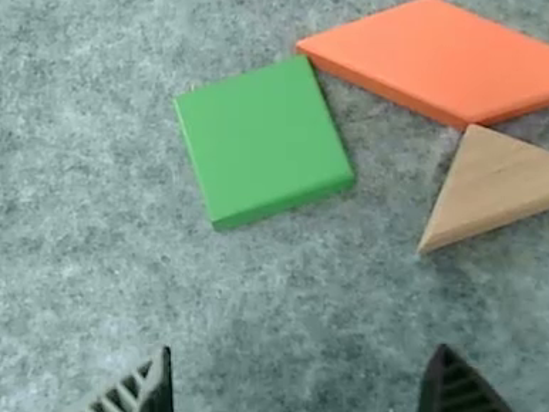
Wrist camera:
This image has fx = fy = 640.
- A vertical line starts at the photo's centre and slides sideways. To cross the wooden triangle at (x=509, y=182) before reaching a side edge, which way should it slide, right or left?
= right
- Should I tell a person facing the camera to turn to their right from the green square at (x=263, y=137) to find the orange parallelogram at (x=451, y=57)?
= no
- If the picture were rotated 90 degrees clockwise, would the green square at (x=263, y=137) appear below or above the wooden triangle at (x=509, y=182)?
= above
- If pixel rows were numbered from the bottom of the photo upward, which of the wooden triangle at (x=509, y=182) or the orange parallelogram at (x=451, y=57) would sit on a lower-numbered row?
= the wooden triangle
